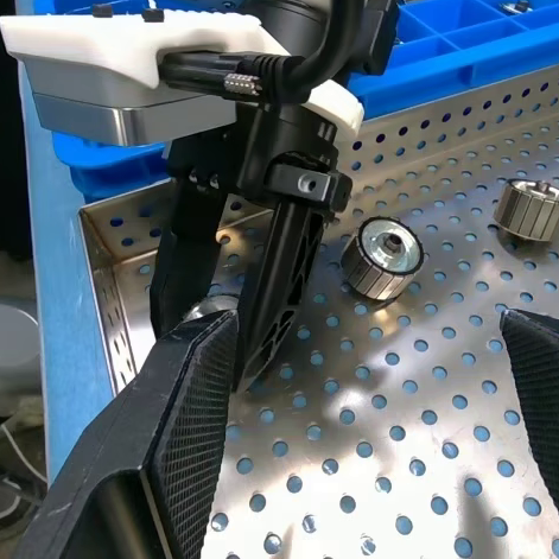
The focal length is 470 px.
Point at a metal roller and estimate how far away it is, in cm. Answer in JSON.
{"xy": [535, 209], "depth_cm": 22.1}
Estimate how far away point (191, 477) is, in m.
0.071
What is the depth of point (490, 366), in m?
0.200
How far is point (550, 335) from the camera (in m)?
0.084
